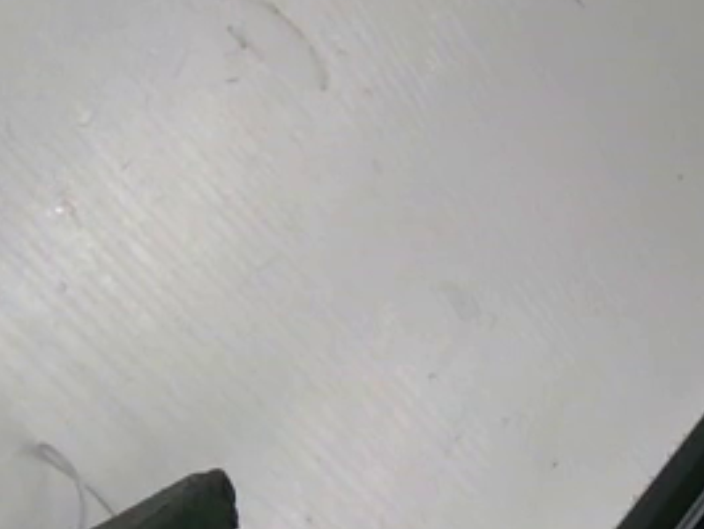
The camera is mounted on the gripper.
Tell me how far into the scene the spot at column 692, row 93 sits, measured from the camera. Give it in inches.
17.2 inches
Report the depth value at the spot at column 535, row 242. Give it in inches.
15.6 inches
Please compare the spot at column 234, row 448 and the spot at column 128, row 519 and say which is nearer to the camera.
the spot at column 128, row 519
